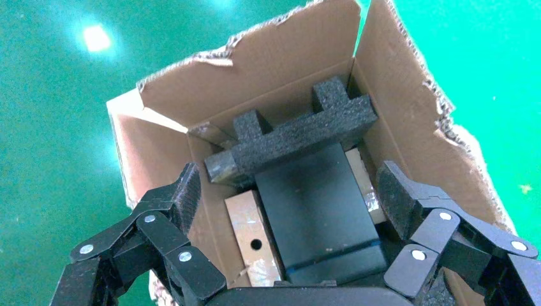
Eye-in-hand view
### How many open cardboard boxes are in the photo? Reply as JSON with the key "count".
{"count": 1}

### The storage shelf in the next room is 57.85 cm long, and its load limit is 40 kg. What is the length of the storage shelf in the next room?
57.85 cm

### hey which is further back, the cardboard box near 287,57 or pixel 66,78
pixel 66,78

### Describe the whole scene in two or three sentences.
An open brown cardboard box with rough, torn-looking edges sits on a shiny green surface. Inside it are a flat black object, a dark grey foam-like piece with raised blocks, and some light brown pieces. Two black gripper fingers reach in from the bottom corners of the view.

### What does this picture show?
A black two-fingered gripper is positioned over an open cardboard box holding a flat black object and dark grey foam-like packing, on a green surface.

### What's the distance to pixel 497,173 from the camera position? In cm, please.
40.5

